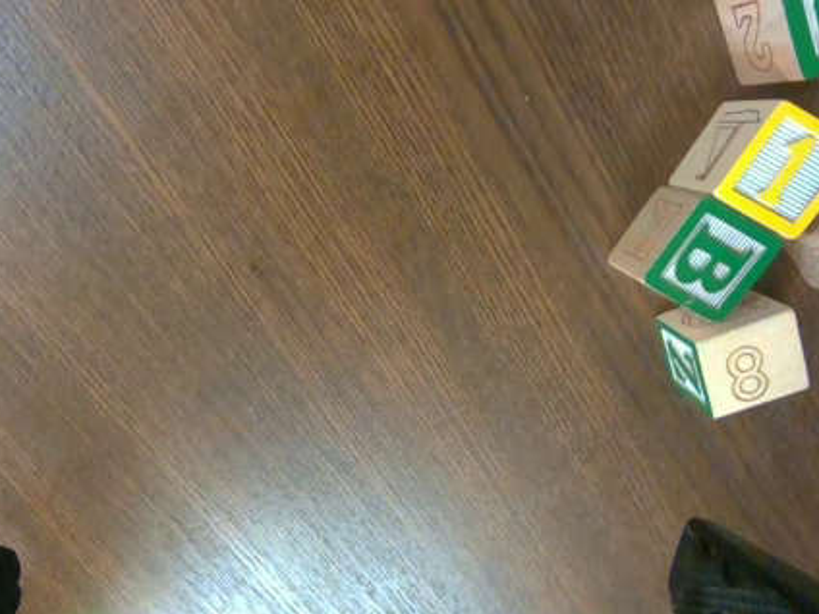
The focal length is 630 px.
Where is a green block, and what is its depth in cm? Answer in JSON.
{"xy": [717, 257], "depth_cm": 18.8}
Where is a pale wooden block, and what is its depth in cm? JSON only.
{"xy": [738, 356], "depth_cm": 19.7}
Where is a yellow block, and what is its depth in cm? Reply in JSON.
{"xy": [798, 161], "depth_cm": 17.7}
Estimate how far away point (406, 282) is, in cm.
22.7
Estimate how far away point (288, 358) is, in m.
0.240
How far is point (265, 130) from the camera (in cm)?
21.2
